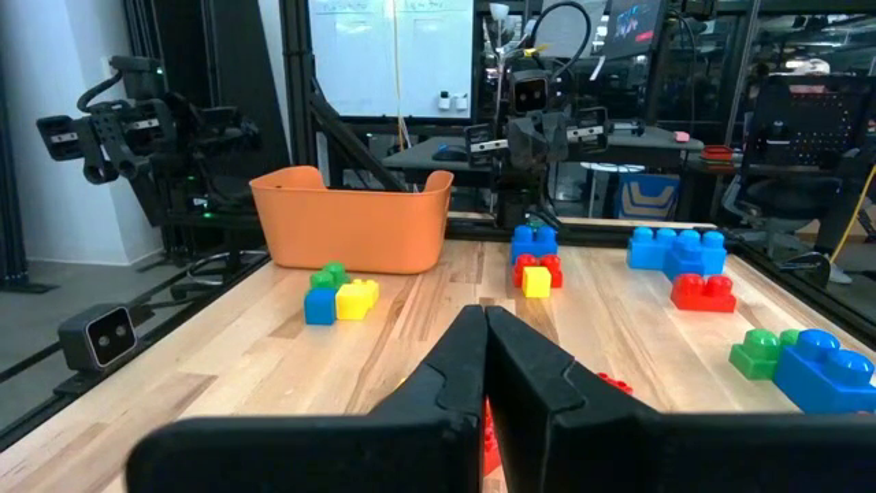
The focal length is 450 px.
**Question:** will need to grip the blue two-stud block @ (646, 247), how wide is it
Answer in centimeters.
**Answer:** About 5.3cm, judging by the image.

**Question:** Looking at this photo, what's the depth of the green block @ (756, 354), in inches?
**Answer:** About 15.8in.

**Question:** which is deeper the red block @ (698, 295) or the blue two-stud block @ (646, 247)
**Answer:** The farther one is the blue two-stud block.

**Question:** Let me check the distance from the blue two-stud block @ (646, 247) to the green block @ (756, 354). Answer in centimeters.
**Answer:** Around 26.7cm.

